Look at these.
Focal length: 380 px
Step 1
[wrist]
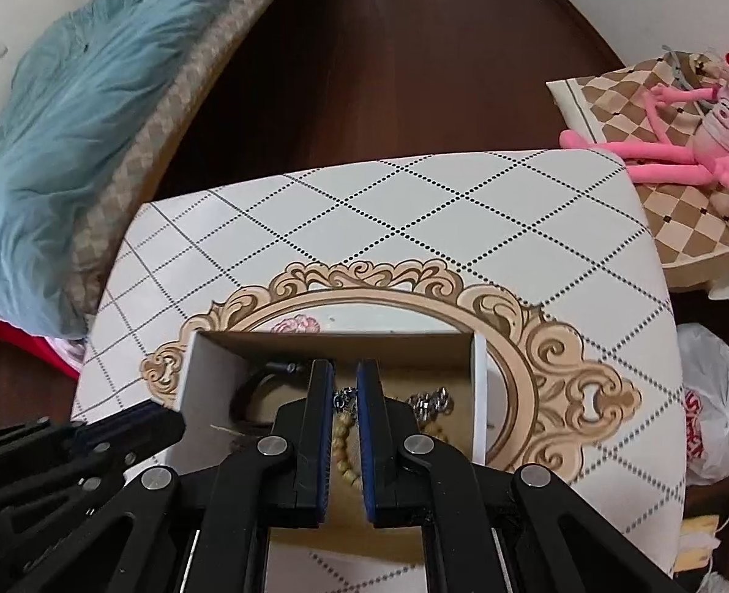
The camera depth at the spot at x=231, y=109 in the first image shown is 127 centimeters.
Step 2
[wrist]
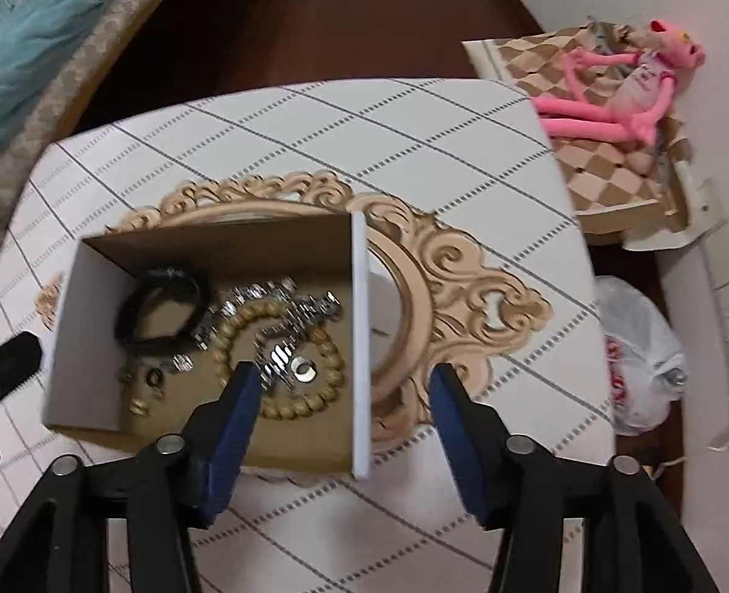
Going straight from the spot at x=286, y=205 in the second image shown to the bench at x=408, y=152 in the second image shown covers 10 centimeters.
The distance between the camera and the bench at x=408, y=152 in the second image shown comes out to 27 centimeters.
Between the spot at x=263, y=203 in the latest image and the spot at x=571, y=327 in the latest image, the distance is 23 centimeters.
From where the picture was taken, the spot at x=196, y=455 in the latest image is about 7 centimeters away.
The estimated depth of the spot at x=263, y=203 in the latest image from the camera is 27 centimeters.
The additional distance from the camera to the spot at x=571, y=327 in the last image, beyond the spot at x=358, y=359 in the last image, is 7 centimeters.
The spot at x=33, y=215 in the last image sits 29 centimeters from the camera.
